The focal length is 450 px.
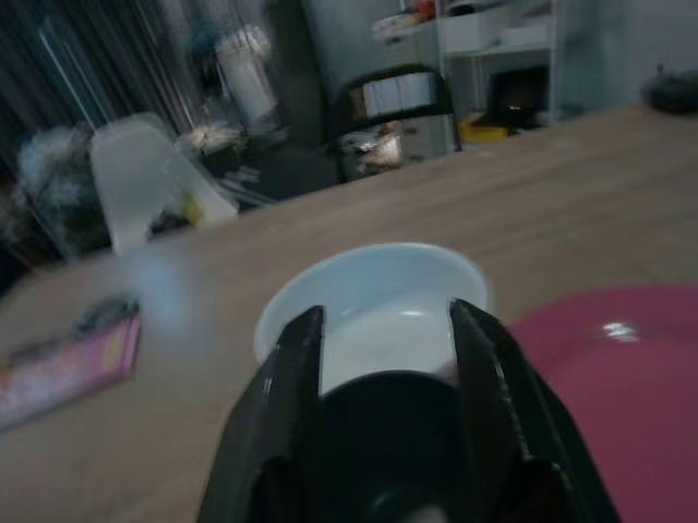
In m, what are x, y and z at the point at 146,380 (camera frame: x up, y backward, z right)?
(-0.096, -0.352, -0.161)

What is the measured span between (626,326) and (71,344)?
458 mm

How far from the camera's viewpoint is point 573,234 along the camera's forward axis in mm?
375

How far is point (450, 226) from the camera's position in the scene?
441mm

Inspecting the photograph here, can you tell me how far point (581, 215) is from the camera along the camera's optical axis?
0.397m

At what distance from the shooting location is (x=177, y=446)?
0.284 meters

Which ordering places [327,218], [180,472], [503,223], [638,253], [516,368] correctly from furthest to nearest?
[327,218] > [503,223] > [638,253] > [180,472] > [516,368]

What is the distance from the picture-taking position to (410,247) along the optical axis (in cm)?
32.3

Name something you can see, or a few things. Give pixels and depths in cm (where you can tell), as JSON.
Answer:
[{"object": "white bowl", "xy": [370, 288], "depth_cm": 33.6}, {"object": "dark bowl", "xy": [388, 435]}, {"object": "red plate", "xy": [611, 381]}]

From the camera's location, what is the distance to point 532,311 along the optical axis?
0.998 feet

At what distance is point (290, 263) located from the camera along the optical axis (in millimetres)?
456

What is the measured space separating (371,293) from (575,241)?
0.585 feet

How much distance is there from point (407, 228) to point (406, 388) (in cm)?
27.8

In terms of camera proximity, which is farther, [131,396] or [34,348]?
[34,348]

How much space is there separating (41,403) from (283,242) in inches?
10.43

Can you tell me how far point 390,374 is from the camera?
20.0 centimetres

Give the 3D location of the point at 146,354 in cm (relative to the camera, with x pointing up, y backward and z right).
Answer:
(-8.2, -38.4, -17.5)

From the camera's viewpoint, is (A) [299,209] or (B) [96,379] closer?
(B) [96,379]
